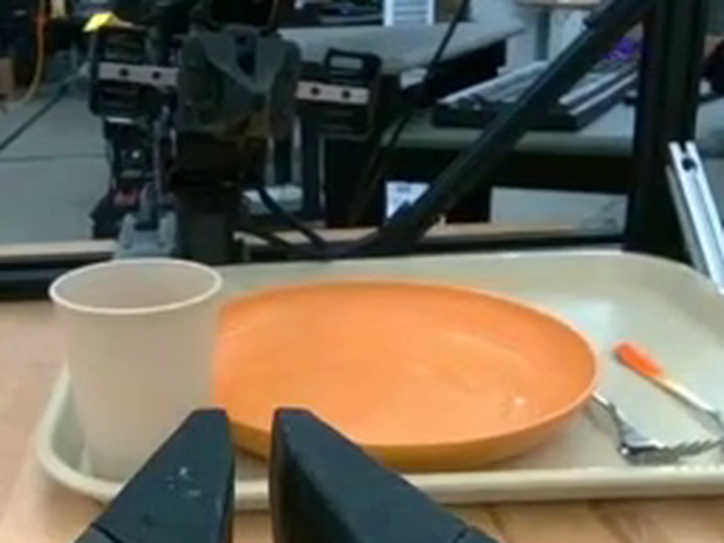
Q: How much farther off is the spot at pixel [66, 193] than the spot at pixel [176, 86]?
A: 337.9 cm.
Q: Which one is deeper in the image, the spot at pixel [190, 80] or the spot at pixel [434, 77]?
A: The spot at pixel [434, 77].
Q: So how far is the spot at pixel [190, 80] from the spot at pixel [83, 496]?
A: 26.2 cm.
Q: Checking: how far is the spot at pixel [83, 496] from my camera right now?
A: 43.9 cm.
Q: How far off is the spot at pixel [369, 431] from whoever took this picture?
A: 50.8 cm.
